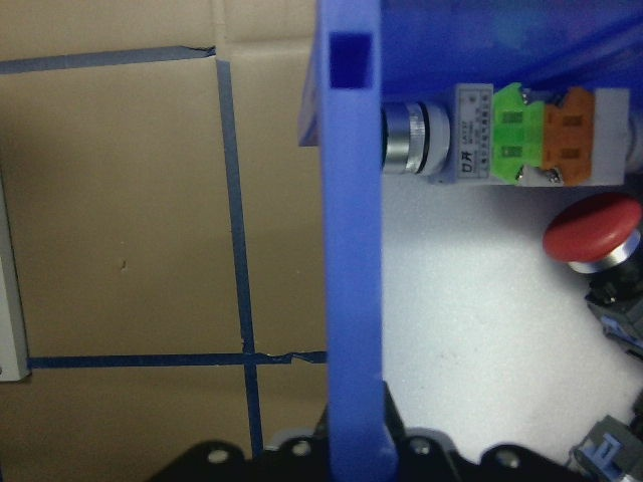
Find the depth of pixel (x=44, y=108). 35.6 cm
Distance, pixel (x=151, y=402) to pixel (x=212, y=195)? 18.0 cm
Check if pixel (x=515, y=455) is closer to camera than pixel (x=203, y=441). yes
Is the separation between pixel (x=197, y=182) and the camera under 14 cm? no
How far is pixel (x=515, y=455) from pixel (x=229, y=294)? 28.7 cm
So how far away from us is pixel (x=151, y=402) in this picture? 38.2 cm
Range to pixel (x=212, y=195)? 35.4 cm
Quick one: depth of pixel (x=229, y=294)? 36.6 cm
